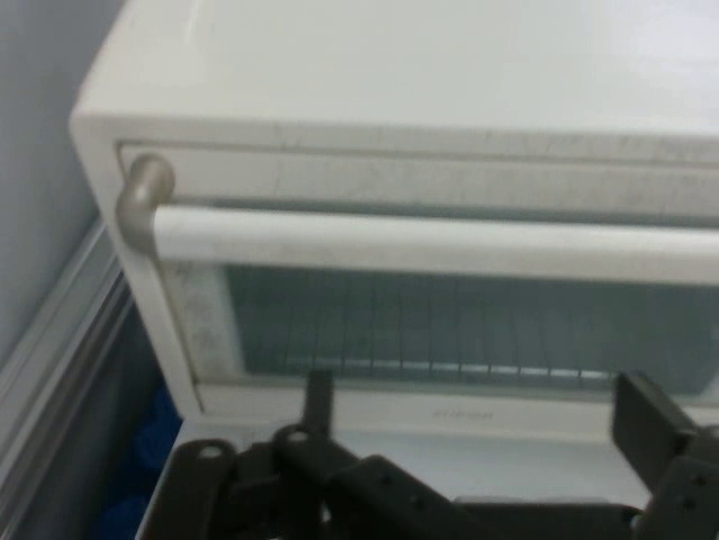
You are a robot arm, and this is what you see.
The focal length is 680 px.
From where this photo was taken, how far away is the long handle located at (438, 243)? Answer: The long handle located at (438, 243) sits about 30.7 cm away.
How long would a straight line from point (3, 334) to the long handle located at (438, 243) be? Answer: The distance is about 52.8 cm.
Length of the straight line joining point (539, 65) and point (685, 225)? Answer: Estimated: 10.6 cm.
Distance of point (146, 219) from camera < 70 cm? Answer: Yes
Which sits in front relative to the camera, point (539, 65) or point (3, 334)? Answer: It's point (539, 65).
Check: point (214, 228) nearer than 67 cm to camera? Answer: Yes
